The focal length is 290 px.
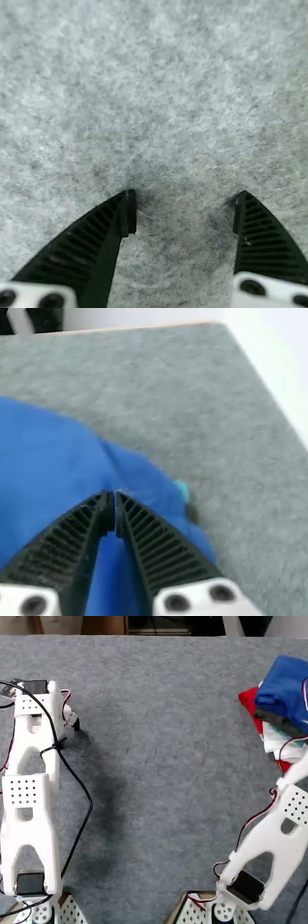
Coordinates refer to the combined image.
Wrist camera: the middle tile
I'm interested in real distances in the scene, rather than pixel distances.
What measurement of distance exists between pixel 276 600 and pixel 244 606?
0.670 feet

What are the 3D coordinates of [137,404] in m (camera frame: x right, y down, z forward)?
(-0.017, -0.058, 0.293)

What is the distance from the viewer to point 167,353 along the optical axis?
33.1 centimetres

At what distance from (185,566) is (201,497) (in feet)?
0.601

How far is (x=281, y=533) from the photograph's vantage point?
10.83 inches

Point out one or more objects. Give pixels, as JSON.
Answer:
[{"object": "blue shirt", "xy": [10, 469]}]

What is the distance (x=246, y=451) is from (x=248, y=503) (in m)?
0.054

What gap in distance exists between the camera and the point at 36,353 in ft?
0.941

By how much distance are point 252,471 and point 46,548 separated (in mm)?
243

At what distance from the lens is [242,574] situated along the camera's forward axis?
9.88 inches

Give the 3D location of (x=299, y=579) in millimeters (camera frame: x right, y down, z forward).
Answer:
(125, 101, 262)

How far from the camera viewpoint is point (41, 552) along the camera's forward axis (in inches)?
3.51

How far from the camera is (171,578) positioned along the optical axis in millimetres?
86

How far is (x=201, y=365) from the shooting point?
33.6 centimetres

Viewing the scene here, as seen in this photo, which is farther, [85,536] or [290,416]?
[290,416]

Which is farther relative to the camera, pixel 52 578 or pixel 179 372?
pixel 179 372

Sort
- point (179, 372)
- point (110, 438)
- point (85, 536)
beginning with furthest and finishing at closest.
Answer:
point (179, 372) > point (110, 438) > point (85, 536)

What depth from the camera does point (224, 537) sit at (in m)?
0.260
